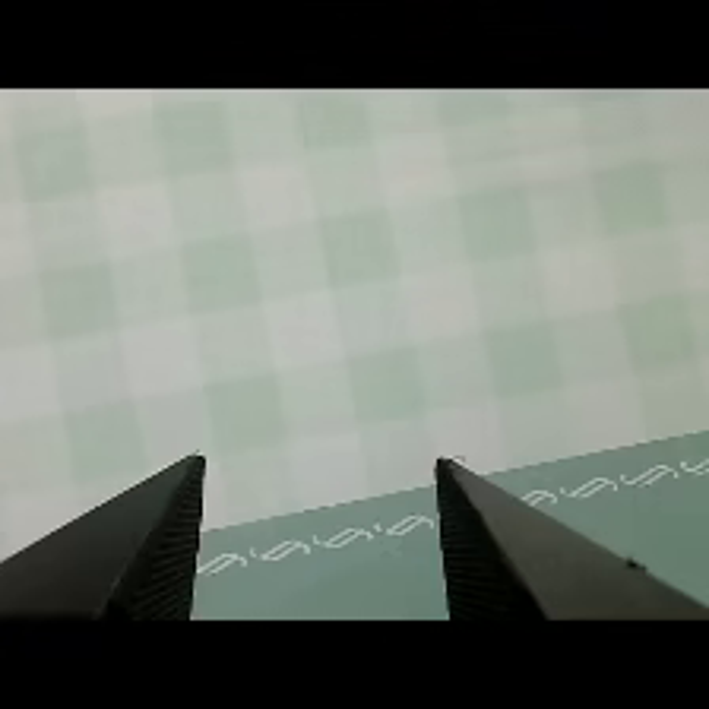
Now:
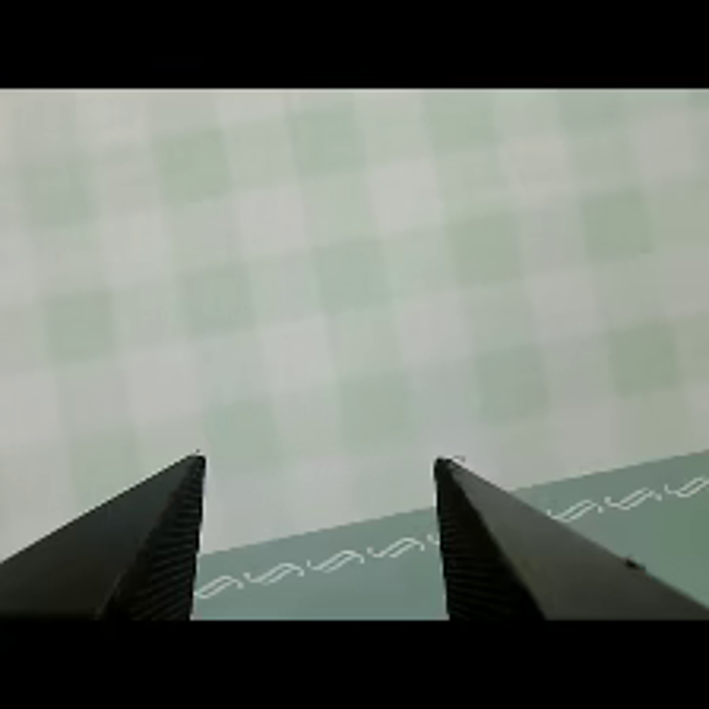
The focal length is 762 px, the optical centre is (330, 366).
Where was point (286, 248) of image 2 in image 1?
[290, 221]
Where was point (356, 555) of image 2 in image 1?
[363, 532]
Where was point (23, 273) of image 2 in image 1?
[23, 247]
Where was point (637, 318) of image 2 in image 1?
[650, 291]
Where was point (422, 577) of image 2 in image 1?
[429, 555]
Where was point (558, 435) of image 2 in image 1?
[568, 411]
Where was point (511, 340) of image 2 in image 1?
[520, 314]
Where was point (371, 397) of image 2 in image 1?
[377, 372]
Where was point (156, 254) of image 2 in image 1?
[158, 227]
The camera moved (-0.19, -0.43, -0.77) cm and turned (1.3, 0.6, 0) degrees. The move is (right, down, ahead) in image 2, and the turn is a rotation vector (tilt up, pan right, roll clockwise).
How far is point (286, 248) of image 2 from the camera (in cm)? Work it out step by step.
Match in image 1: (290, 221)
Lens distortion: small
With the camera's turn undone = (290, 221) rotated by (-1.3, -0.6, 0) degrees = (282, 239)
Shift in y = 239 - 248 = -9 px, too small to triangulate
Estimated depth ~ 43.6 cm
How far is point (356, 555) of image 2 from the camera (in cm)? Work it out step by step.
Match in image 1: (363, 532)
Lens distortion: small
With the camera's turn undone = (363, 532) rotated by (-1.3, -0.6, 0) degrees = (355, 550)
Shift in y = 550 - 555 = -5 px, too small to triangulate
Estimated depth ~ 42.9 cm
